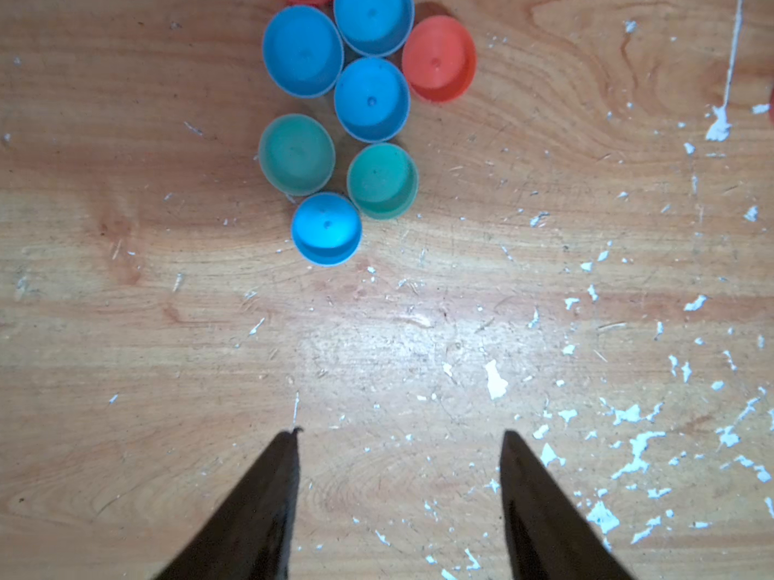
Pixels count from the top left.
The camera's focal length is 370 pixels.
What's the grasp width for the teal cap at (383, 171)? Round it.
3 centimetres
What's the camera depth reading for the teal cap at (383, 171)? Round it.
14 centimetres
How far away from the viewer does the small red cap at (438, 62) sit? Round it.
13 centimetres
